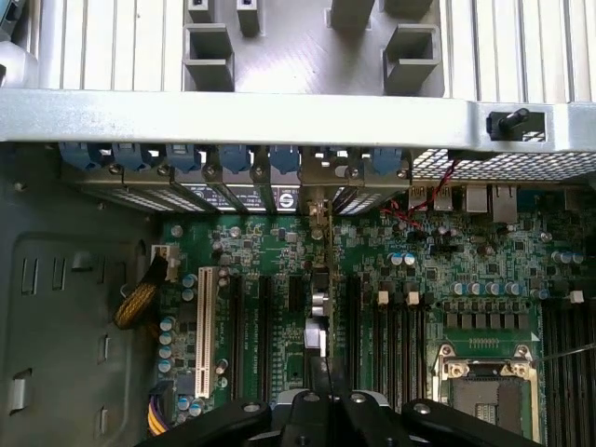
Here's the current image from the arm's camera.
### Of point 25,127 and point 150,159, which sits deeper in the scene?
Point 150,159.

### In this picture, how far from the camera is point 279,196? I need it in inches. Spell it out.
Eight inches.

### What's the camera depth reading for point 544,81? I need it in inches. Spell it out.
Twelve inches.

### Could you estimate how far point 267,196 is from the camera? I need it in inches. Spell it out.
Eight inches.

